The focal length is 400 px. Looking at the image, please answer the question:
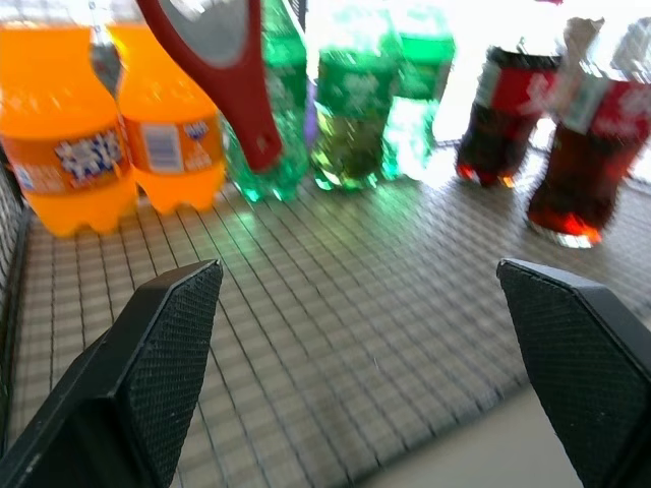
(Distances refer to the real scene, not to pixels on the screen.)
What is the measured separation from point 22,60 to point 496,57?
316 millimetres

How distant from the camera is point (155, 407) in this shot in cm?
6.5

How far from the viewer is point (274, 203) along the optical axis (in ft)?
1.01

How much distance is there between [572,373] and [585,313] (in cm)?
1.2

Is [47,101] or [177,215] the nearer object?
[47,101]

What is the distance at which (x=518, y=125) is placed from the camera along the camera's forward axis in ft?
1.08

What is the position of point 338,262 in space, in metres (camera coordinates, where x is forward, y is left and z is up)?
(0.249, -0.008, -0.013)

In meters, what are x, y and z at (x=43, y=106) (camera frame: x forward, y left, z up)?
(0.206, 0.145, 0.070)

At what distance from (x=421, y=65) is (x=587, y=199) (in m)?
0.15

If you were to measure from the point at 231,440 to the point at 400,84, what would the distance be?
26.4 centimetres

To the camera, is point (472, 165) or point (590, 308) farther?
point (472, 165)

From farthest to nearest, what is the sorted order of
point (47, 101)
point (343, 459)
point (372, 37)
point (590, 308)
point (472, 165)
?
point (472, 165) → point (372, 37) → point (47, 101) → point (343, 459) → point (590, 308)

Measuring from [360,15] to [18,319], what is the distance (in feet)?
0.88

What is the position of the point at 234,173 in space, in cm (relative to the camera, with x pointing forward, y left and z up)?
(29.2, 6.5, 5.0)

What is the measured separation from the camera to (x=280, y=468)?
138 mm

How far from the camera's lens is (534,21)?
30.7cm

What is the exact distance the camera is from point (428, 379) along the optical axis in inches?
6.92

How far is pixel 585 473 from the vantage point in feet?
0.23

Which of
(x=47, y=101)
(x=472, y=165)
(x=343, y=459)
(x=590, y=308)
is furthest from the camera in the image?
(x=472, y=165)

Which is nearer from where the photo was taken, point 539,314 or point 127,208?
point 539,314

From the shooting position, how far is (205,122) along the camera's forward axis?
25.0 cm

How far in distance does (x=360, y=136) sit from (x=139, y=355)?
0.27m

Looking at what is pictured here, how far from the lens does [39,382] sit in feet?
0.53
